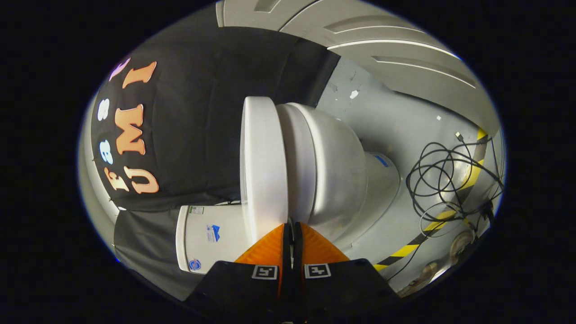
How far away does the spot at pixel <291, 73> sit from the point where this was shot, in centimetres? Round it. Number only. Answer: 76
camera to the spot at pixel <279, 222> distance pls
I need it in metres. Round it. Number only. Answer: 0.13
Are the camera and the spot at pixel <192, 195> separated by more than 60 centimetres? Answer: yes
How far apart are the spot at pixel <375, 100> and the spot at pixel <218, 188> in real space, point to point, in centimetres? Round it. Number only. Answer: 142
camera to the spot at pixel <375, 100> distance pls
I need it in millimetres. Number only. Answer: 471
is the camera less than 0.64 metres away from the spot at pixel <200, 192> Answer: no
